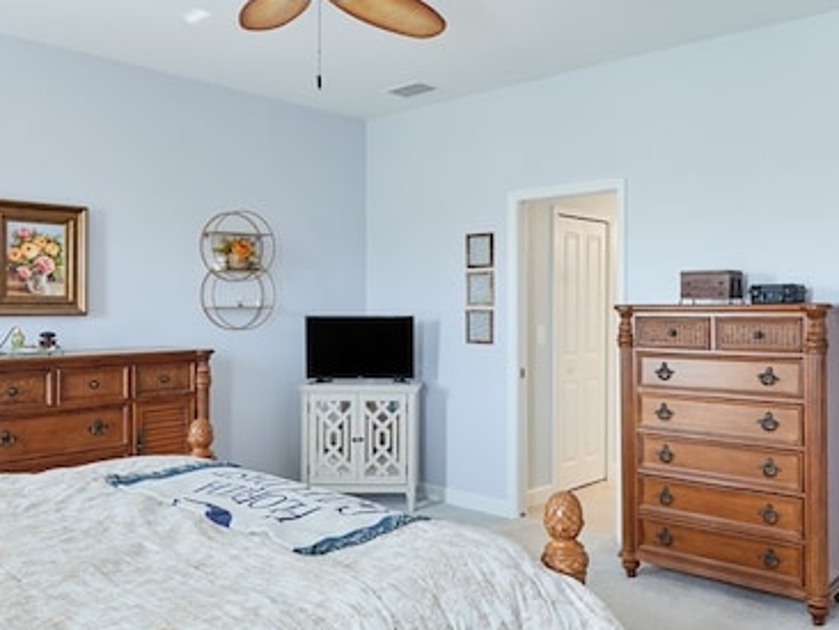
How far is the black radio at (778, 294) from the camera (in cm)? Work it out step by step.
Edges: (749, 294), (808, 293)
Actual size: about 28.7 cm
Apparent size = sqrt((808 - 749)^2 + (294 - 293)^2) = 59 px
Focal length: about 790 px
Distance = focal length * actual size / apparent size = 790 * 28.7 / 59 = 384.3 cm
